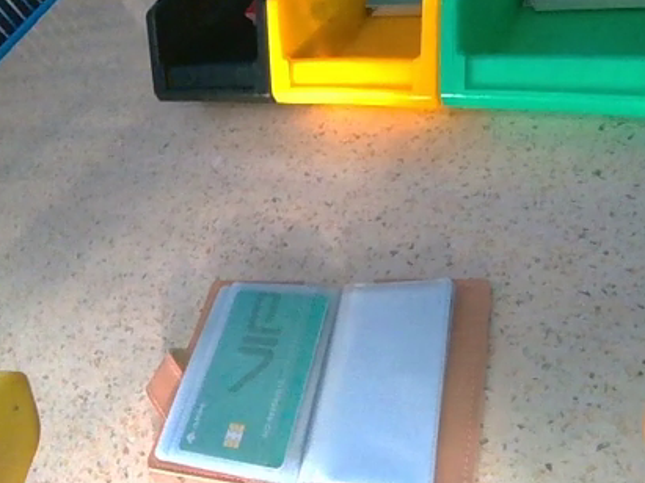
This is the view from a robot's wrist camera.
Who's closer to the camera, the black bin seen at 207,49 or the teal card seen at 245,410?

teal card

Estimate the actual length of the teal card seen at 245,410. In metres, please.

0.084

